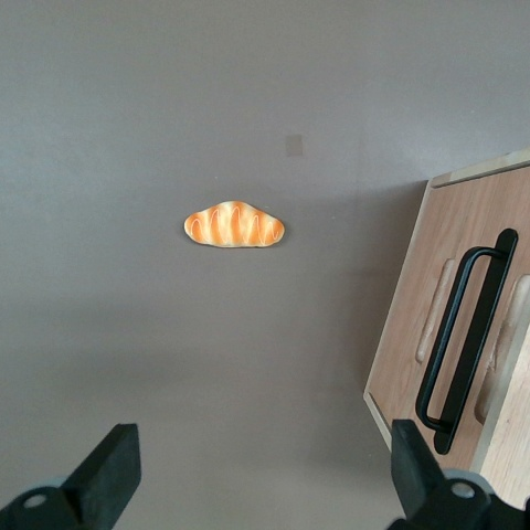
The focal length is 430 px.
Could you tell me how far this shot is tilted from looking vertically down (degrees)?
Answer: 5
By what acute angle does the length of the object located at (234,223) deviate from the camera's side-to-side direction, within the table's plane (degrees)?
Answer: 0
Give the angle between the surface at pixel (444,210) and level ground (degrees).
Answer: 90
